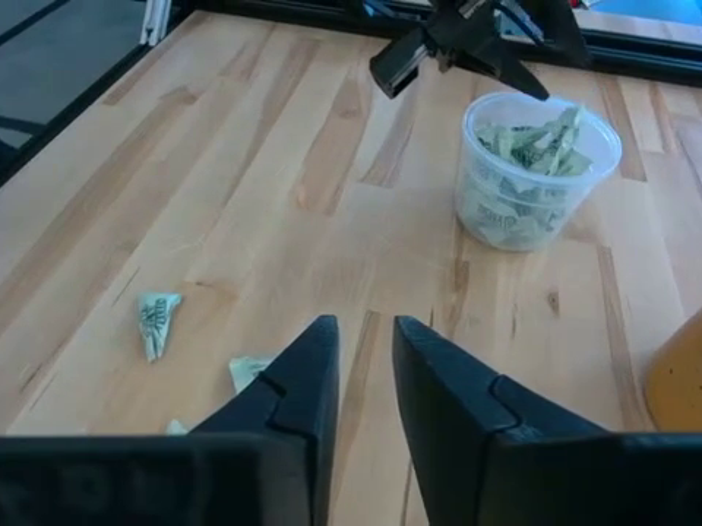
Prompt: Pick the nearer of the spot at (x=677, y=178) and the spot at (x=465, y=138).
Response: spot at (x=465, y=138)

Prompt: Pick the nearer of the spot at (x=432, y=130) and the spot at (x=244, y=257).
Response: spot at (x=244, y=257)

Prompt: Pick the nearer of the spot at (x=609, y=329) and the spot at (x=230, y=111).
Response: spot at (x=609, y=329)

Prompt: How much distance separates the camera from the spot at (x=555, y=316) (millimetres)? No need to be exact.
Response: 336

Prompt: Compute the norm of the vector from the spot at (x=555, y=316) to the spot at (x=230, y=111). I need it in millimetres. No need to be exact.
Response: 350

